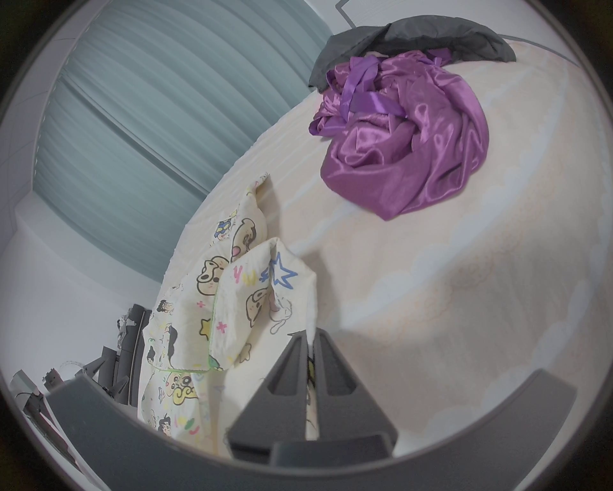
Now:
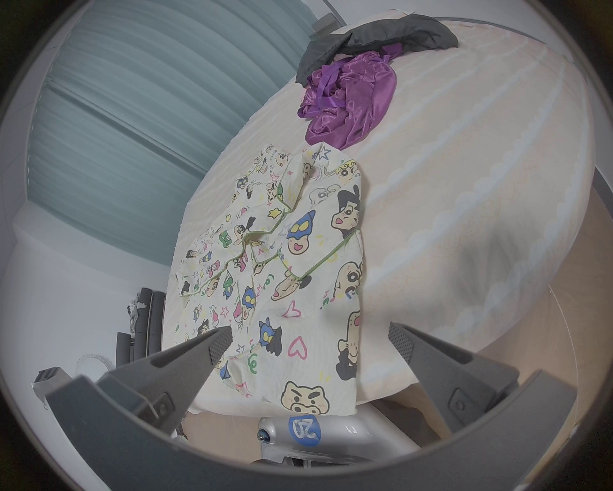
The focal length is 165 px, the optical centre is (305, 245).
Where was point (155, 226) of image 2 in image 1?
[153, 243]
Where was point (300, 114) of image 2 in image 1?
[312, 130]
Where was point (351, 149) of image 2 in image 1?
[434, 218]
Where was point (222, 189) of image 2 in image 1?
[208, 225]
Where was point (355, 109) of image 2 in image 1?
[432, 122]
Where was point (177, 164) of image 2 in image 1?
[179, 182]
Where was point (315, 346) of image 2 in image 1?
out of view
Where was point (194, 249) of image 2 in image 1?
[169, 299]
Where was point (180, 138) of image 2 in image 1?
[184, 154]
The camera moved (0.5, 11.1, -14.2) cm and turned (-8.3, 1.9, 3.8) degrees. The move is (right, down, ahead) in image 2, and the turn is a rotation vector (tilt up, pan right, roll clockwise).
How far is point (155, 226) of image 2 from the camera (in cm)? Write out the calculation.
Match in image 1: (153, 243)
Lens distortion: too large to triangulate
Depth ≈ 151.9 cm
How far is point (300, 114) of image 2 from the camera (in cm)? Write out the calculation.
Match in image 1: (312, 130)
Lens distortion: too large to triangulate
Depth ≈ 34.1 cm
